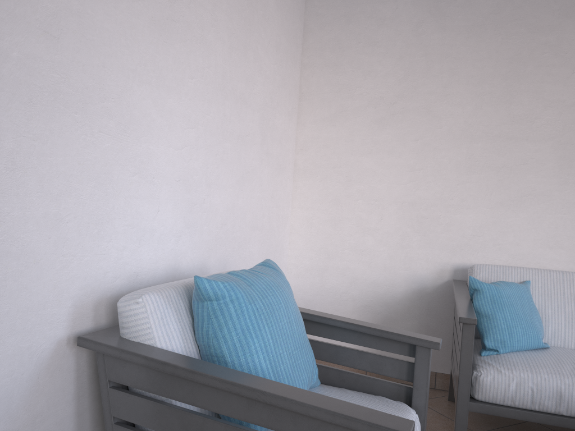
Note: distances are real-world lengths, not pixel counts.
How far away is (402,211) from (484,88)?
830mm

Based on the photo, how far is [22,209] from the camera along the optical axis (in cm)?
109

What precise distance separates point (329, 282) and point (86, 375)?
1.90 metres

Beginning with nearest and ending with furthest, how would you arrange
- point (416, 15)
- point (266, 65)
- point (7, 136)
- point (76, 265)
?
1. point (7, 136)
2. point (76, 265)
3. point (266, 65)
4. point (416, 15)

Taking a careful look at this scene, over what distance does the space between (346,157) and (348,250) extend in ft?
1.85

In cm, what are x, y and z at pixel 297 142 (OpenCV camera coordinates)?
(6, -46, 311)

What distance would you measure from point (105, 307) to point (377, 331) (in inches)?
34.3

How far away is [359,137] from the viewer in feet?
9.85

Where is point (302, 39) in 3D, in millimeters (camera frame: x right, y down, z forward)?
(92, -1097, 3093)

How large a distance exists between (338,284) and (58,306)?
203cm

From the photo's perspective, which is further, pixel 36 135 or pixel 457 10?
pixel 457 10

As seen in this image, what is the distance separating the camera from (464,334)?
2066 millimetres

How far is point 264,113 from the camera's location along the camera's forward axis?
2.53 meters

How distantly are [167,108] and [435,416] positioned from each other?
1972mm

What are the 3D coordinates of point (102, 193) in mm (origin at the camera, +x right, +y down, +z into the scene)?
(-500, -60, 1346)

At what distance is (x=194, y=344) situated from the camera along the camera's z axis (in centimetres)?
132

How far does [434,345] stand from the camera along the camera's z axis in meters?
1.61

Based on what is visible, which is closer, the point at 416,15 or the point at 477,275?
the point at 477,275

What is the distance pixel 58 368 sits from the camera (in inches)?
48.5

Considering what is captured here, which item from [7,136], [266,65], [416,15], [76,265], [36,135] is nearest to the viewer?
[7,136]

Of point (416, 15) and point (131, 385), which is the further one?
point (416, 15)

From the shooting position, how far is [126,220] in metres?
1.46

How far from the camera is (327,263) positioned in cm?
306
